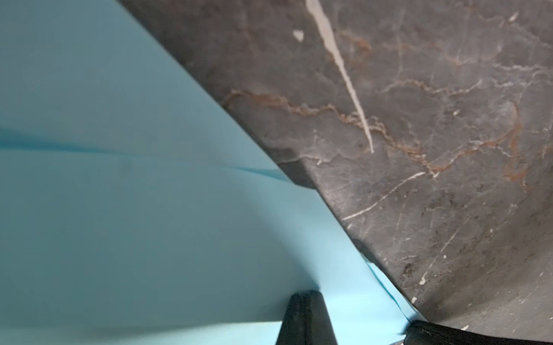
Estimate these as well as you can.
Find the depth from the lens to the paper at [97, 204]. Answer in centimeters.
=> approximately 6.1 centimeters
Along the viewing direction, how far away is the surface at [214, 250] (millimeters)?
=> approximately 74 millimeters
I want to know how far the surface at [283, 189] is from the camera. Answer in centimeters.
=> approximately 7.1 centimeters
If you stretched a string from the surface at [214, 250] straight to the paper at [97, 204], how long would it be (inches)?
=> approximately 1.1 inches
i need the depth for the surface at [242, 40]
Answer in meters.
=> approximately 0.053 meters
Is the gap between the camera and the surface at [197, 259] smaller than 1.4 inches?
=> no
